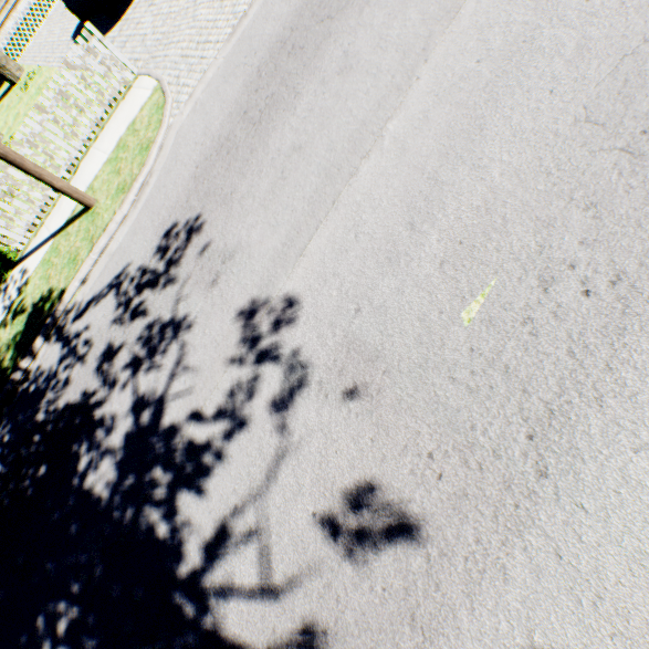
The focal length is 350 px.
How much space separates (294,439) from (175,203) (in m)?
4.56

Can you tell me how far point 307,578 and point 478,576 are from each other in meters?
1.35

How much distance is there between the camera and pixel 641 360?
2.42 meters

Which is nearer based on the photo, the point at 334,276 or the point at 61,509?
the point at 334,276

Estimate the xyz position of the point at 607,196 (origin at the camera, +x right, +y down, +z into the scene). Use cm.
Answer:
(220, -100, 280)

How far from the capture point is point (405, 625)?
259 centimetres

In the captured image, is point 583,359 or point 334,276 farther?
point 334,276

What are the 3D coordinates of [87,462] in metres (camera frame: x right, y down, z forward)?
(-3.27, 1.90, 4.84)

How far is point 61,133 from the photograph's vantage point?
8.02m

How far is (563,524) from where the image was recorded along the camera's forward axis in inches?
92.8

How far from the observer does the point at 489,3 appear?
3934 millimetres

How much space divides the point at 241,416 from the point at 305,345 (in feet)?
3.43

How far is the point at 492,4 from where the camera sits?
391 centimetres

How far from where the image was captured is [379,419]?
3116 millimetres

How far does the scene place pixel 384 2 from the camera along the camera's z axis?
4.81 meters

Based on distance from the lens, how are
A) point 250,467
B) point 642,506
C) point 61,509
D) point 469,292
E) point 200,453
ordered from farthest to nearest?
point 61,509 > point 200,453 > point 250,467 > point 469,292 > point 642,506

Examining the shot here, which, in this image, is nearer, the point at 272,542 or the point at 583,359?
the point at 583,359

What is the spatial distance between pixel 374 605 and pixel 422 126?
4470 millimetres

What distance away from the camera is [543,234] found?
2.94 meters

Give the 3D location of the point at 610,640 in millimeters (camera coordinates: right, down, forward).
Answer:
(1632, 1803, 2118)

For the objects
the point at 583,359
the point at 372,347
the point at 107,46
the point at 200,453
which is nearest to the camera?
the point at 583,359

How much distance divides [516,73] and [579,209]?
1696 millimetres

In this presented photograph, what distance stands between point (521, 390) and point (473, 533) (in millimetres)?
1069
